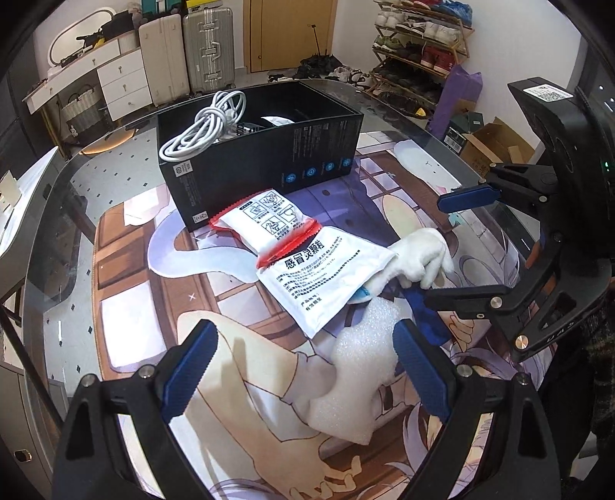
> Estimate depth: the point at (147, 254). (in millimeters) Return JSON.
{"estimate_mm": 173}
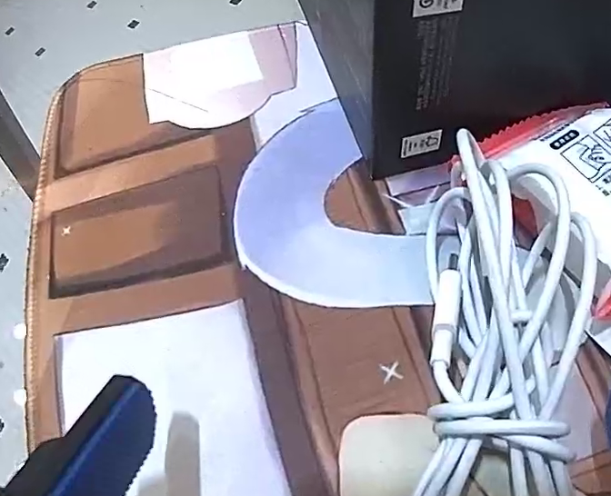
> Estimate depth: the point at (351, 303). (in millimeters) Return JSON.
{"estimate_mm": 149}
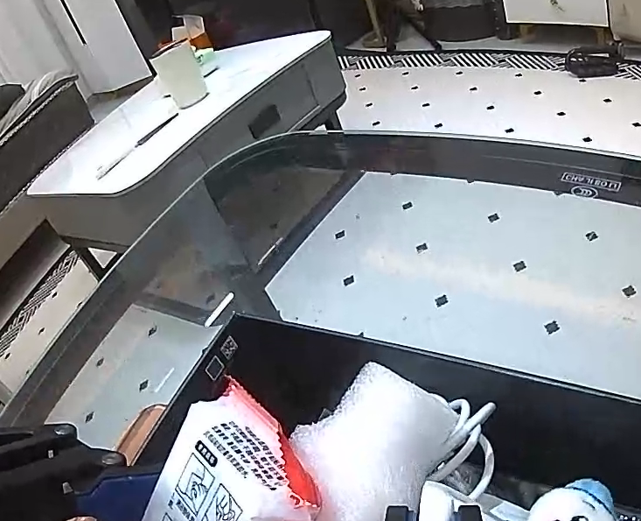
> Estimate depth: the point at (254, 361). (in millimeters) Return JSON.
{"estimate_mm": 217}
